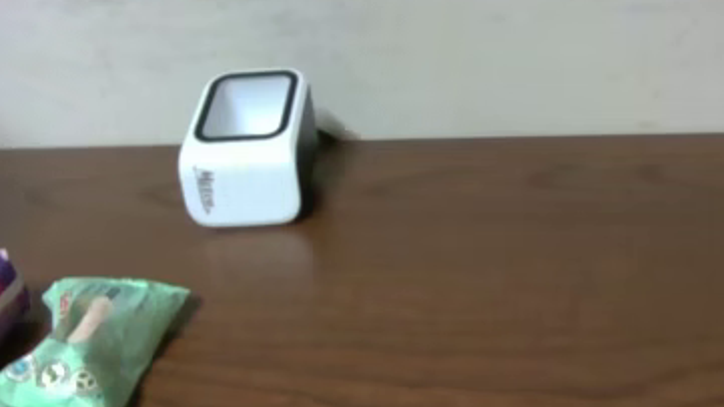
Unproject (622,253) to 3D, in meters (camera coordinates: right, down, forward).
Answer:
(0.173, 0.033, 0.410)

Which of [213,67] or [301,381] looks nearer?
[301,381]

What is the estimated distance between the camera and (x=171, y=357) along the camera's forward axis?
15.45 inches

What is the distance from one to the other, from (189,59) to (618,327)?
1.546 feet

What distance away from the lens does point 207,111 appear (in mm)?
535

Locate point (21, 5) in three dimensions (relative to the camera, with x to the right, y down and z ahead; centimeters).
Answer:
(-30.8, -18.1, 66.2)

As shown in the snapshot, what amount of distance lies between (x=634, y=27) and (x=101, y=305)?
17.79 inches

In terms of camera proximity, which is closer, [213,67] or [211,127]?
[211,127]

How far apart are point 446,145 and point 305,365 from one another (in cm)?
30.1

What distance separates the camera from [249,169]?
19.36 inches

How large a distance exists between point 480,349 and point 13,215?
43.7 cm

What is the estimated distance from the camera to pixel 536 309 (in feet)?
1.23

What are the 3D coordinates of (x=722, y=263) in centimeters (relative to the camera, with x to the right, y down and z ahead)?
(23.0, 3.8, 38.4)

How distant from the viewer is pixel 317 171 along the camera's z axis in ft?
1.94

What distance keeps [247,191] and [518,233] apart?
0.659ft

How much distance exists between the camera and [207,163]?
0.50 m

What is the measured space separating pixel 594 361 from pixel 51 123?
607 mm

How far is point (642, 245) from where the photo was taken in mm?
416

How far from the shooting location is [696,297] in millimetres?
359

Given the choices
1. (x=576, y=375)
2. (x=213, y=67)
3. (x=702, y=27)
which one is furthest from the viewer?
(x=213, y=67)

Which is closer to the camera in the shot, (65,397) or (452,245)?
(65,397)

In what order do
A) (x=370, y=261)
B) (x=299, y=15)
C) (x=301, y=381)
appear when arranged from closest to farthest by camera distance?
(x=301, y=381), (x=370, y=261), (x=299, y=15)

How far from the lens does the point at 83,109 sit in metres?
0.70
